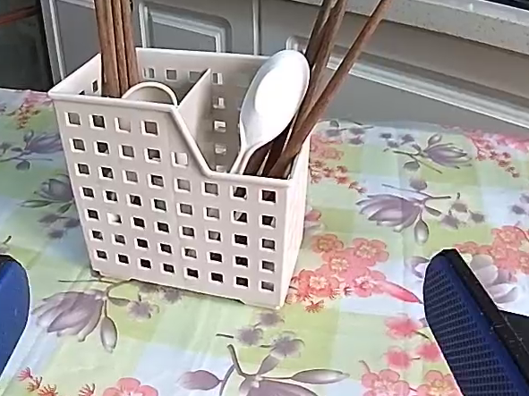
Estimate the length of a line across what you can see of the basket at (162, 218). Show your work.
True size ~ 15.9 cm
Edge pixels: (168, 285), (184, 51)
Apparent size = sqrt((184 - 168)**2 + (285 - 51)**2) = 235 px
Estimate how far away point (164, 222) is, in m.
0.337
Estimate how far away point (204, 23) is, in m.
1.019
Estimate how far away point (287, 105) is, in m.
0.321
